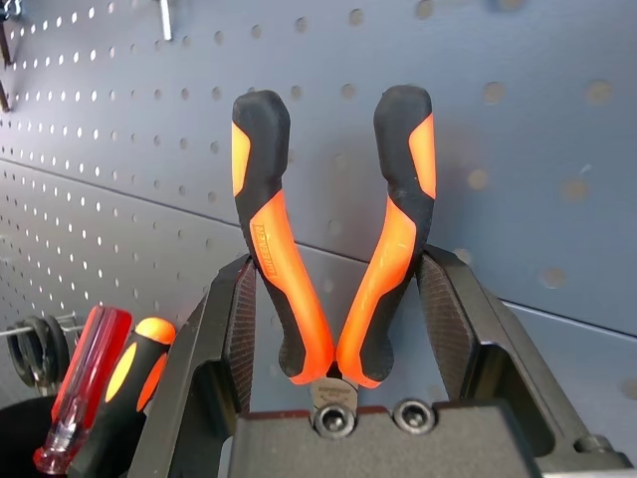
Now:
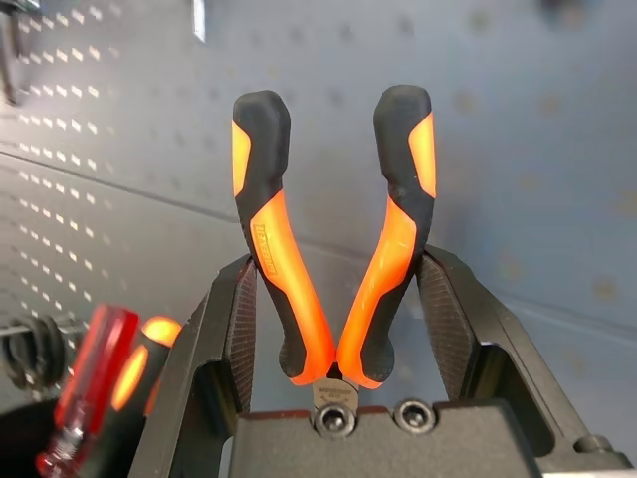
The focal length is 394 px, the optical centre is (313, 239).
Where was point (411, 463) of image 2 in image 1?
on the gripper
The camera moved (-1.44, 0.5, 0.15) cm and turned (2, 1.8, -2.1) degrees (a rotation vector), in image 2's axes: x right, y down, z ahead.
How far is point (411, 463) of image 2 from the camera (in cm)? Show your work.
Same point in image 1: it moves with the camera, so can't triangulate
Depth by eye ~ 6.2 cm
